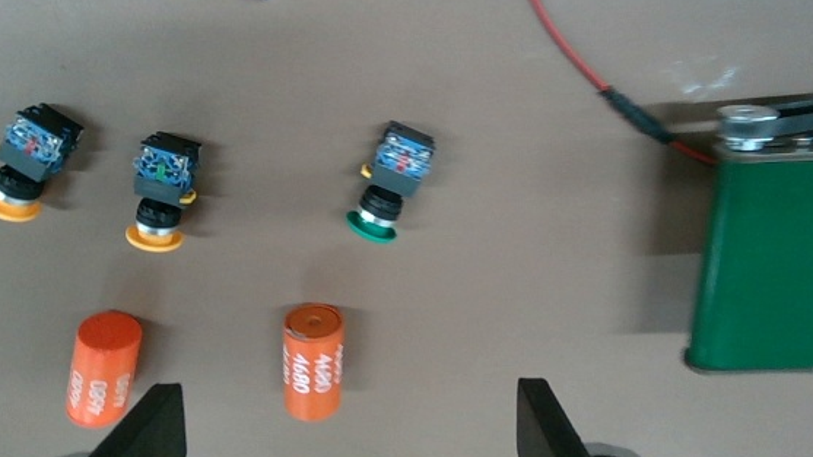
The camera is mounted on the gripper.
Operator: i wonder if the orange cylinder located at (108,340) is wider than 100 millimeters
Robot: no
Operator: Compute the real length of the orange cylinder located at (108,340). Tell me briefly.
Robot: Lengthwise, the orange cylinder located at (108,340) comes in at around 91 millimeters.
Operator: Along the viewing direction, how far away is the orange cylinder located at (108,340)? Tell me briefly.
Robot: The depth of the orange cylinder located at (108,340) is 432 millimeters.
